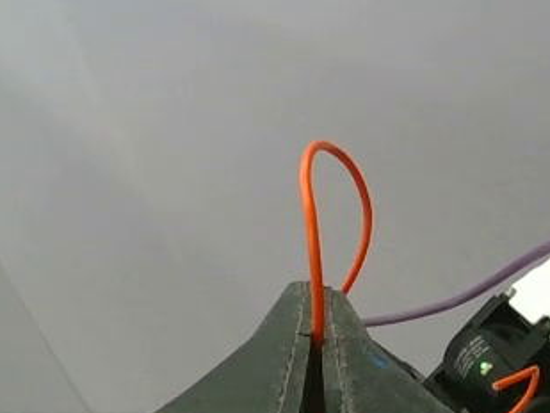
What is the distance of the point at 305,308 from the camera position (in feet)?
0.41

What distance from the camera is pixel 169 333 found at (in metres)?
0.92

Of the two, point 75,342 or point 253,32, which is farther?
point 75,342

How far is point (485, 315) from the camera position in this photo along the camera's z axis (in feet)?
1.38

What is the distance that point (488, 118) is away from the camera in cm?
70.6

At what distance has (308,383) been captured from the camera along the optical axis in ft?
0.30

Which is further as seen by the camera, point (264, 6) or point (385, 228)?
point (385, 228)

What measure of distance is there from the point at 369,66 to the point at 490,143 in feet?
0.49

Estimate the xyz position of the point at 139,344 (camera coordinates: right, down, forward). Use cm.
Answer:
(-17.7, 18.3, 93.5)

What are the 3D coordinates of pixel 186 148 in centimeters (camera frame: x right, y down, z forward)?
(-9.9, -6.5, 79.6)

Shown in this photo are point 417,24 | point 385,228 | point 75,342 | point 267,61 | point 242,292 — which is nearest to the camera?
point 417,24

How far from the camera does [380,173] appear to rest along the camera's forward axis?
0.76m

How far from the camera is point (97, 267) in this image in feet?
2.94

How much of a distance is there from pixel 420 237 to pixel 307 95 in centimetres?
20.4

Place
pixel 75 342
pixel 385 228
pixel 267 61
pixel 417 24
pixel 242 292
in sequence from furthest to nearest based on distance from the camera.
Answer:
pixel 75 342 > pixel 242 292 > pixel 385 228 > pixel 267 61 > pixel 417 24

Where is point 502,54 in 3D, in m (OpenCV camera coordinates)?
(0.226, -0.150, 0.678)

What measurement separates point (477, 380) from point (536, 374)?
0.04m

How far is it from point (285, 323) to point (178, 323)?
809mm

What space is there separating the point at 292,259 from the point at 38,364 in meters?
0.38

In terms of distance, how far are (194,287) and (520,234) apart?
39.6 centimetres

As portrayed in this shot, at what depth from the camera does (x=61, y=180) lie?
851 millimetres

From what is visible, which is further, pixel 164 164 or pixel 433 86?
pixel 164 164

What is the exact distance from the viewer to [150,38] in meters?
0.75
